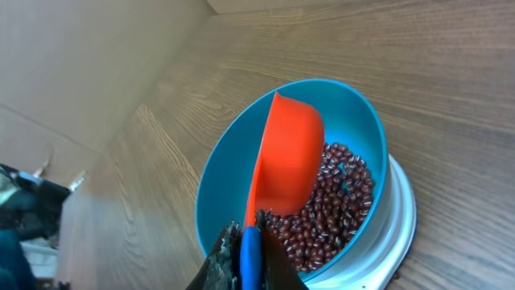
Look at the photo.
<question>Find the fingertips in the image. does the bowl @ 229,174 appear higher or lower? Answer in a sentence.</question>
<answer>The bowl @ 229,174 is higher in the image.</answer>
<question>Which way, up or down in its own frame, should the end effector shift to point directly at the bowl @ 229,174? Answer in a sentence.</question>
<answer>Go down.</answer>
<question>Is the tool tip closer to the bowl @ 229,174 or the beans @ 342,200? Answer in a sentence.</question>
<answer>The beans are the nearer one.</answer>
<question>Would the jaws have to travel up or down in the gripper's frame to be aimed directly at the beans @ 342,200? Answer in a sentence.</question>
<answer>Move down.</answer>
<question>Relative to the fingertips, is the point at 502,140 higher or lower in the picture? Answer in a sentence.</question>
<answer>The point at 502,140 is higher in the picture.</answer>
